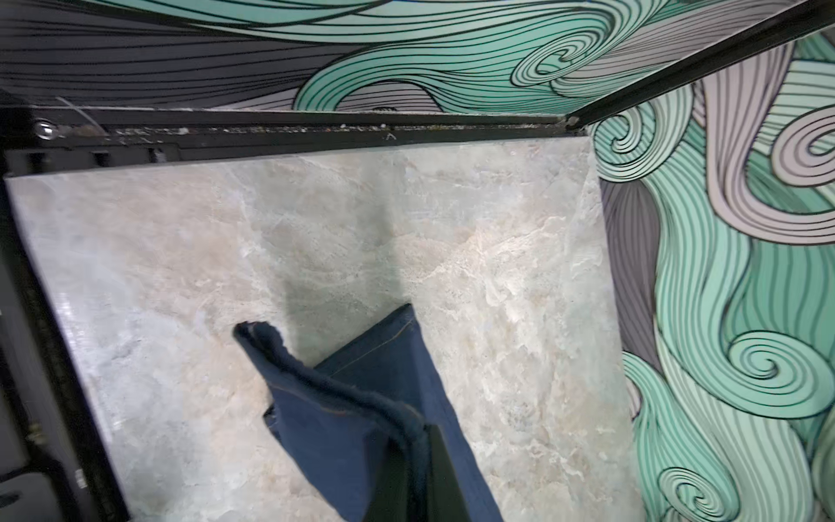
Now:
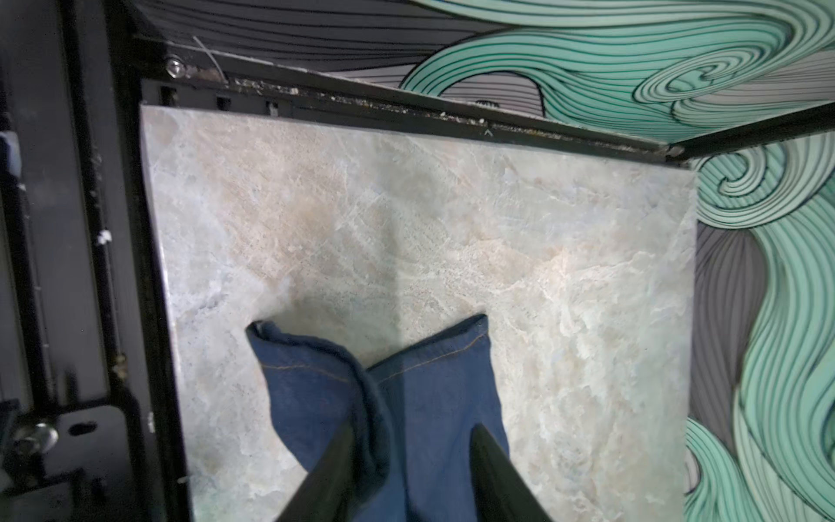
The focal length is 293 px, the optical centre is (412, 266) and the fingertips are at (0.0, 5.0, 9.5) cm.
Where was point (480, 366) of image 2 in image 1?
[414, 350]
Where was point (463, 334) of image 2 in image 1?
[390, 326]
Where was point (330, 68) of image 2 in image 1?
[215, 104]
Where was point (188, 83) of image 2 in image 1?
[60, 145]
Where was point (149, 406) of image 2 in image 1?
[75, 464]
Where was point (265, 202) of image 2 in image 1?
[163, 246]
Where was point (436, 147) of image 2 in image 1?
[332, 161]
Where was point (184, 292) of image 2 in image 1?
[92, 348]
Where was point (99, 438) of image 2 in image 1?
[25, 505]
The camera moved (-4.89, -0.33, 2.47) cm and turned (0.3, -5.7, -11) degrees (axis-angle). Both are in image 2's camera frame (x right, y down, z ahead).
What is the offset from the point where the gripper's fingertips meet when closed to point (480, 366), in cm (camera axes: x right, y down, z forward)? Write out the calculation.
In image 1: (414, 350)
Lens distortion: small
Without the rotation = (414, 350) rotated by (-0.3, 5.7, 11) degrees = (427, 354)
Disparity in x = 427 - 480 = -53 px
Pixels from centre = 427 - 412 = 15 px
Depth = (focal length * move right - pixels from centre * move ahead) / disparity = (293 * (-4.89) - 15 * 2.47) / (-53) = (-1432.77 - 37.05) / (-53) = -1469.82 / (-53) = 27.7 cm
Right of the camera: about 6.5 cm
Down from the camera: about 8.9 cm
From the fingertips = (right, down, depth) - fingertips = (6.5, 8.9, 27.7) - (0.0, 5.0, 9.5) = (6.5, 3.9, 18.2) cm
Between the fingers? no
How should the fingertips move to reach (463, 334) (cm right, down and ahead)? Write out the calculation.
In image 1: (390, 326)
Lens distortion: small
Without the rotation = (390, 326) rotated by (-0.3, 5.7, 11) degrees = (408, 325)
Disparity in x = 408 - 463 = -55 px
Pixels from centre = 408 - 412 = -4 px
Depth = (focal length * move right - pixels from centre * move ahead) / disparity = (293 * (-4.89) - (-4) * 2.47) / (-55) = (-1432.77 - (-9.88)) / (-55) = -1422.89 / (-55) = 25.9 cm
Right of the camera: about 4.5 cm
Down from the camera: about 5.7 cm
From the fingertips = (right, down, depth) - fingertips = (4.5, 5.7, 25.9) - (0.0, 5.0, 9.5) = (4.5, 0.7, 16.4) cm
Between the fingers? no
